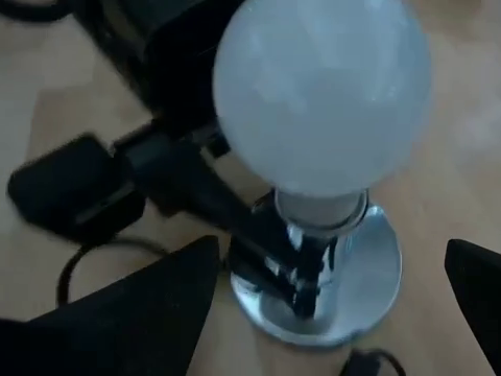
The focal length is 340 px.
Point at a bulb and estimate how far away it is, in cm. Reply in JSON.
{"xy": [321, 68], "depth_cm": 7.5}
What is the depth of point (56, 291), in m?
0.19
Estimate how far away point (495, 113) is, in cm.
29.0
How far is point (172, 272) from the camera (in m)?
0.08
